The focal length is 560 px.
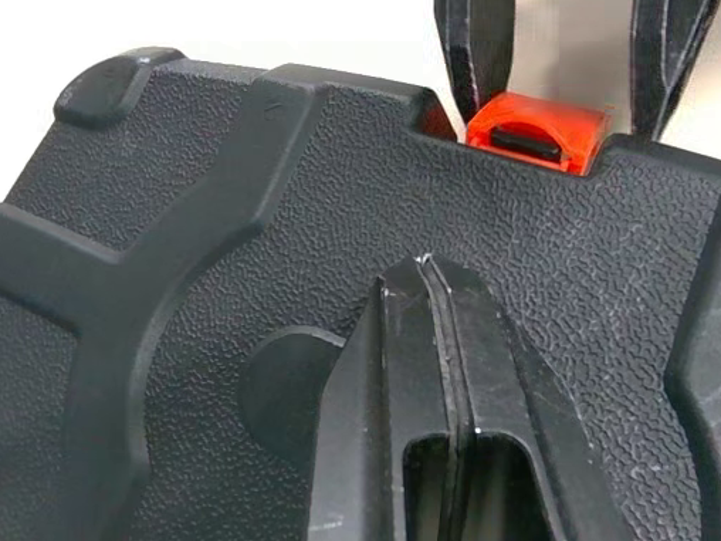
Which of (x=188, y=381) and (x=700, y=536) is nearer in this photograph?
(x=700, y=536)

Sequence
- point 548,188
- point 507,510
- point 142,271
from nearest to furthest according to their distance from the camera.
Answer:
point 507,510 → point 548,188 → point 142,271

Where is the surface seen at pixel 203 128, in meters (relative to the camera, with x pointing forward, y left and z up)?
(0.149, 0.042, 0.038)

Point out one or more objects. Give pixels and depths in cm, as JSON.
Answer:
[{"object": "lid", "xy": [207, 230], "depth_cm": 14.0}, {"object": "latch", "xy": [535, 134], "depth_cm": 12.3}]

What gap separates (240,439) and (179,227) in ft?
0.181

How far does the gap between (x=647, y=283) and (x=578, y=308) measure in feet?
0.047

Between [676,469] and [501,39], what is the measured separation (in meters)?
0.112

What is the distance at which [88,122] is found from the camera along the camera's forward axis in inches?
6.31

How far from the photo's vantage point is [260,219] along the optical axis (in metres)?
0.136

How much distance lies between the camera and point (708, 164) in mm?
112

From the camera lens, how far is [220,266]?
137 mm

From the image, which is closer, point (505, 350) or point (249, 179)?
point (505, 350)

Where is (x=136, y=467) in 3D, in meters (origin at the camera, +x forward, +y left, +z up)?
(0.129, 0.050, -0.044)

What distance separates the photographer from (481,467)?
6.3 centimetres

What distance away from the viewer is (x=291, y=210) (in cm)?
13.5

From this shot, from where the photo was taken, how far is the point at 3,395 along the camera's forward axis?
0.148 meters

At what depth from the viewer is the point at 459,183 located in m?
0.124

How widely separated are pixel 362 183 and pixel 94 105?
0.086 metres
